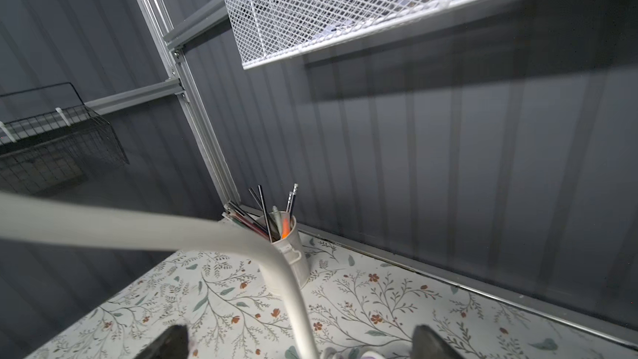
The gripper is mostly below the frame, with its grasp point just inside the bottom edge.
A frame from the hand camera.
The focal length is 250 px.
> How far in front of the tool tip does the pen cup sit along the gripper's pointing direction, ignoring sideways offset (inches)?
~10.5in
> The pen cup, relative to the gripper: left side or right side?
left
